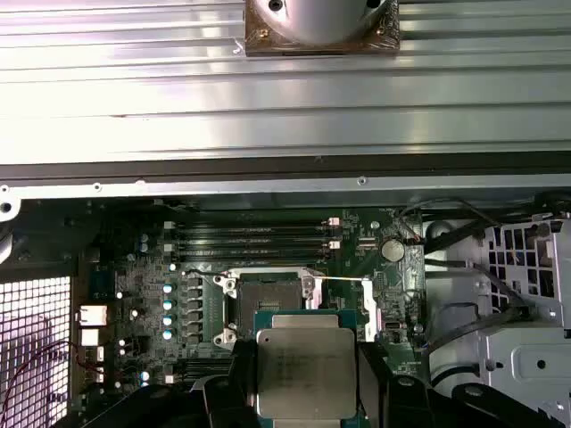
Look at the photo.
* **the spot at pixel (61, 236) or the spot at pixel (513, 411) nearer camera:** The spot at pixel (513, 411).
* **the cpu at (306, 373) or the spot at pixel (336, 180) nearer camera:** The cpu at (306, 373).
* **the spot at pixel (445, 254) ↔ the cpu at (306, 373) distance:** 243 mm.
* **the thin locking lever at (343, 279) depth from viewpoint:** 322 mm.
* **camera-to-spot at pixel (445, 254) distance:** 341 mm.
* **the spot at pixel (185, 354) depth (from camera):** 320 mm.
